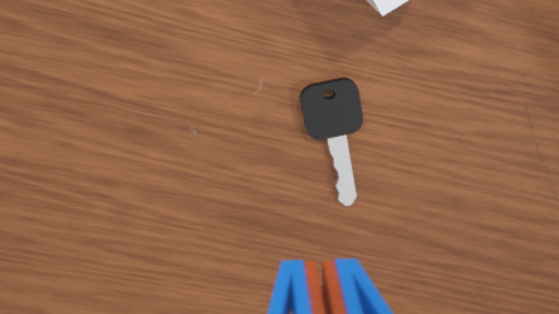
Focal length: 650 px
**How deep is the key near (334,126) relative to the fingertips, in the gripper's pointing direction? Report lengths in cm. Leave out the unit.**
12.9

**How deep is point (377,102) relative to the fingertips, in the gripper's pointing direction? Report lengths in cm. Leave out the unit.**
13.3

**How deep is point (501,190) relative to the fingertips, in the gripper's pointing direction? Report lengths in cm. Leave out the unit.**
13.4

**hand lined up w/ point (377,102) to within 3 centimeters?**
no

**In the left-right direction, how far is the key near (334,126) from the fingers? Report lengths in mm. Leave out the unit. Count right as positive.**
+21

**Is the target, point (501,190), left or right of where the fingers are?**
right

